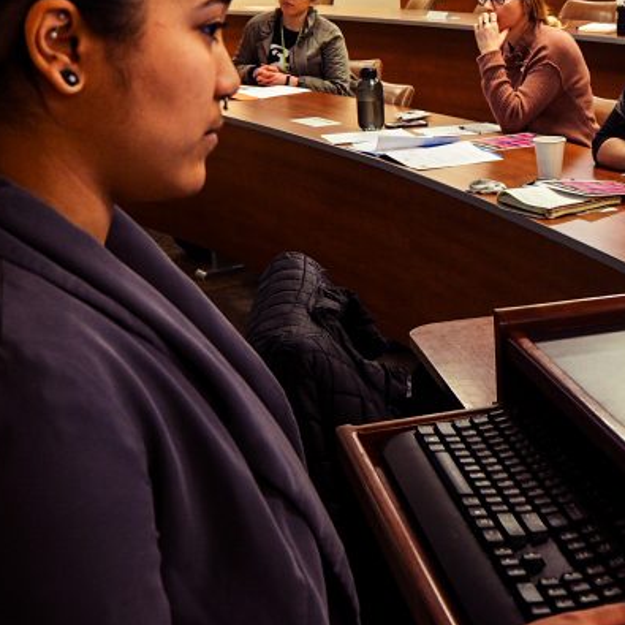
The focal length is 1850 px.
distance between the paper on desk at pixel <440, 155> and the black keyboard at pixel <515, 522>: 2.55 m
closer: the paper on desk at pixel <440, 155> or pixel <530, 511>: Pixel <530, 511>
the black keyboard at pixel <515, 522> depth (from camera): 1.89 m
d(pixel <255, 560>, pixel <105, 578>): 0.15 m
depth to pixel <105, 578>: 1.54 m
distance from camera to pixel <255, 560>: 1.65 m
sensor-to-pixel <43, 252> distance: 1.61 m
